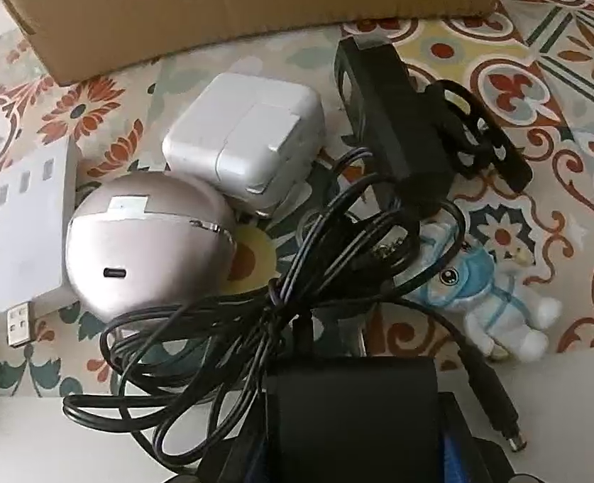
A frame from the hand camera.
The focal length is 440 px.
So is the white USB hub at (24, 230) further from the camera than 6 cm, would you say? Yes.
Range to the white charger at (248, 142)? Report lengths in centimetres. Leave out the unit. 13.2
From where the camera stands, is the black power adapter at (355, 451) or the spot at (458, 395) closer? black power adapter at (355, 451)
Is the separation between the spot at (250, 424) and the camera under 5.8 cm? No.
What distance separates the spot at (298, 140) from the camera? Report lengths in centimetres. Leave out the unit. 13.7
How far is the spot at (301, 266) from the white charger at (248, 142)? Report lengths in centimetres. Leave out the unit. 4.8
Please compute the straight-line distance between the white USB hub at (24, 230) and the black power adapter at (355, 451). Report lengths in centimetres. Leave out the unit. 14.8
